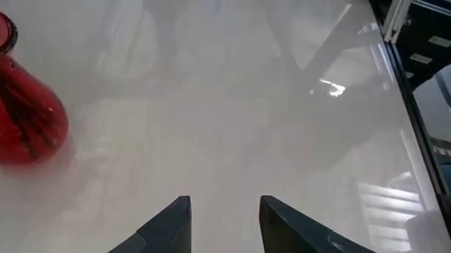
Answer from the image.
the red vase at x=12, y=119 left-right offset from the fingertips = 13.0 centimeters to the left
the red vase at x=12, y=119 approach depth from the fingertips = 8.2 centimeters
